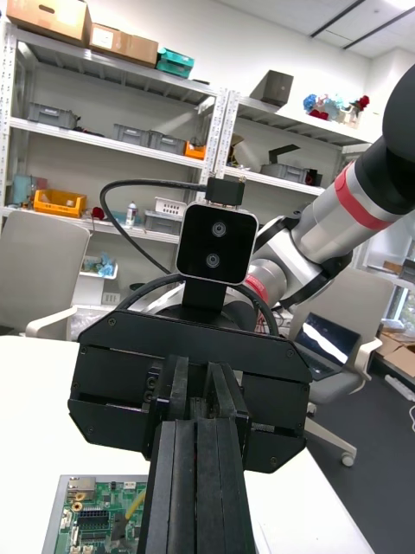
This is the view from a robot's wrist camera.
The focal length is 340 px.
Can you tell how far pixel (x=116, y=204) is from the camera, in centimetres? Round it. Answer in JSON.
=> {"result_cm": 281}
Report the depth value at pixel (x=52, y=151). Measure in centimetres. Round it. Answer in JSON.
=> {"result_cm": 268}
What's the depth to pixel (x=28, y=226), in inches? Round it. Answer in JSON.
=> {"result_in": 55}
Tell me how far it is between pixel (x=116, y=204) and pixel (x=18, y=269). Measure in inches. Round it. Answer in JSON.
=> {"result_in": 61}
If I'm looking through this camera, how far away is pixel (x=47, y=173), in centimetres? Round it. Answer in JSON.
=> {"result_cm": 270}
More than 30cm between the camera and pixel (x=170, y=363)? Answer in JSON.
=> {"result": false}
